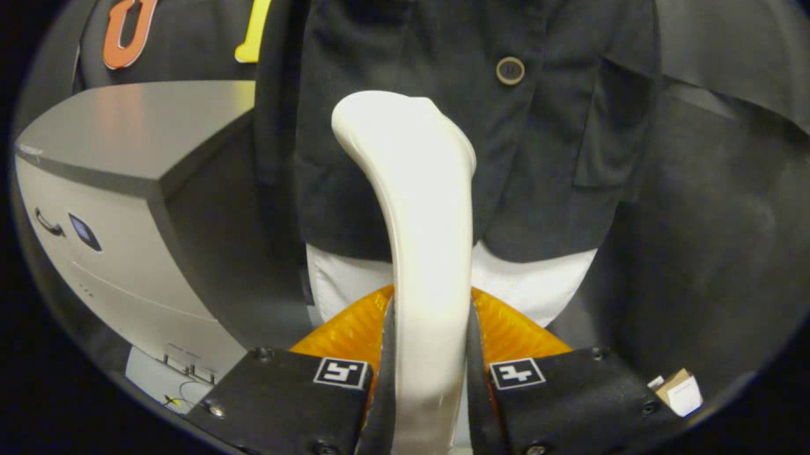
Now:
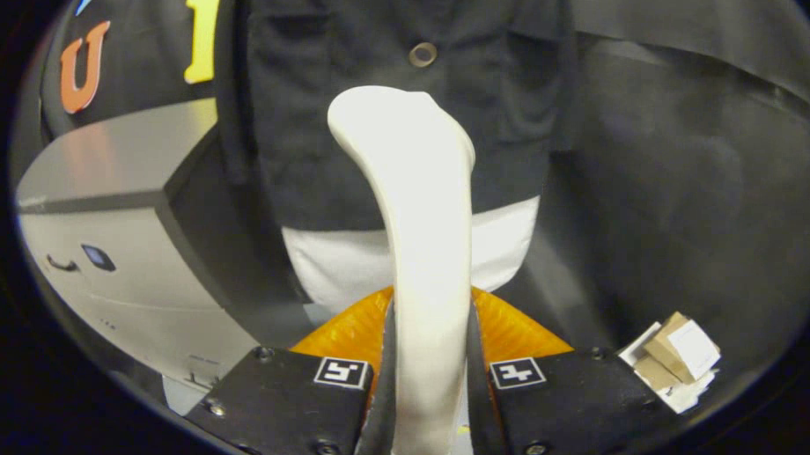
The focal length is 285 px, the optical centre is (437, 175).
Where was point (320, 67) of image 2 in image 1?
[392, 63]
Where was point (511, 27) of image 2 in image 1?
[606, 55]
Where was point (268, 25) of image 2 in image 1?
[336, 2]
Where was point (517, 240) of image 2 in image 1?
[562, 292]
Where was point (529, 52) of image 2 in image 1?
[621, 87]
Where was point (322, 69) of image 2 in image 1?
[393, 67]
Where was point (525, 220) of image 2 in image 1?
[577, 272]
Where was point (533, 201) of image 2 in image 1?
[591, 253]
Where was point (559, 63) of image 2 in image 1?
[646, 104]
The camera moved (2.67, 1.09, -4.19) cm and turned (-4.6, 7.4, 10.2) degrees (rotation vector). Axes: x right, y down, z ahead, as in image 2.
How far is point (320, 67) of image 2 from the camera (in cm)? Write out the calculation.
Same point in image 1: (392, 63)
Lens distortion: too large to triangulate
Depth ≈ 22.2 cm
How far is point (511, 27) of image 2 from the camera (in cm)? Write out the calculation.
Same point in image 1: (606, 55)
Lens distortion: too large to triangulate
Depth ≈ 25.3 cm
